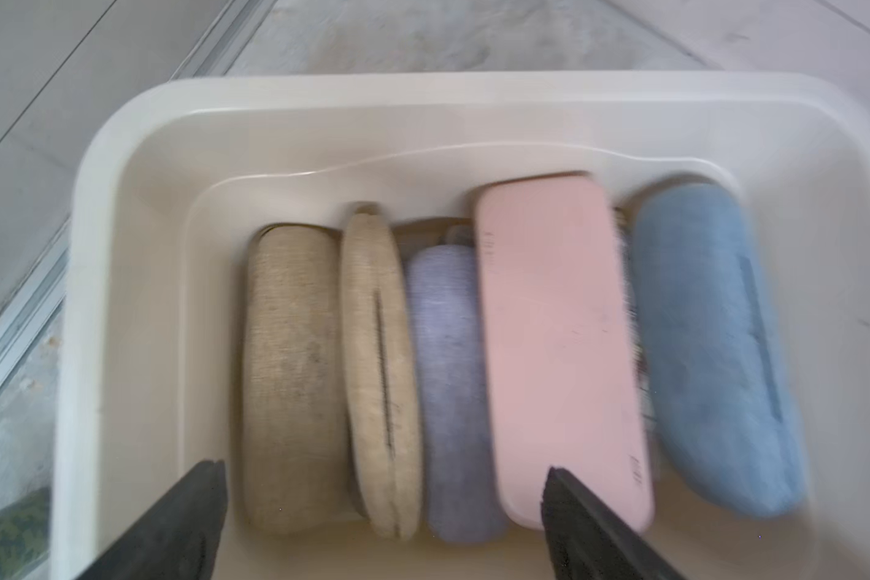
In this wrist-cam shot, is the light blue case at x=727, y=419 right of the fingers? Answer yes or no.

yes

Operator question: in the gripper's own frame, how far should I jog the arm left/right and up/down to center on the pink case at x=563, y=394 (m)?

0.087 m to the right, 0.070 m down

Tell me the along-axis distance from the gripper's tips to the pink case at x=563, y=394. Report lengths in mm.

89 mm

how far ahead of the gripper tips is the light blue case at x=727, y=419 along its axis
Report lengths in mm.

81 mm

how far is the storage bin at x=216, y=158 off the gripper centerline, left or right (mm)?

75 mm to the left

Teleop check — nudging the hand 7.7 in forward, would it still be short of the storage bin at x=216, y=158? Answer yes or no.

no

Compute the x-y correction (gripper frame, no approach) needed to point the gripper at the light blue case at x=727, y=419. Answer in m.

0.167 m to the right, 0.077 m down

